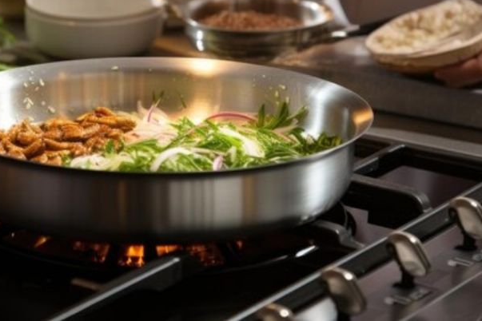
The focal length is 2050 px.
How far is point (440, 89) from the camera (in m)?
1.66
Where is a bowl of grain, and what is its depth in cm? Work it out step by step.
Position in the image: (255, 24)
Edges: (185, 25), (332, 21)
Size in pixels = sqrt((332 - 185)**2 + (25 - 21)**2) = 147 px
Physical size ~ 12.9 cm
Distance = focal length * physical size / size in pixels = 2050 * 12.9 / 147 = 179.9 cm
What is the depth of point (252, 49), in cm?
176.4
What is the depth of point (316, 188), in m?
1.32
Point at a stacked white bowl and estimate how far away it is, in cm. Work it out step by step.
Position in the image: (93, 19)
Edges: (24, 19), (165, 19)
Size in pixels = 165 - 24 = 141 px
Physical size ~ 12.4 cm
Distance = focal length * physical size / size in pixels = 2050 * 12.4 / 141 = 180.3 cm
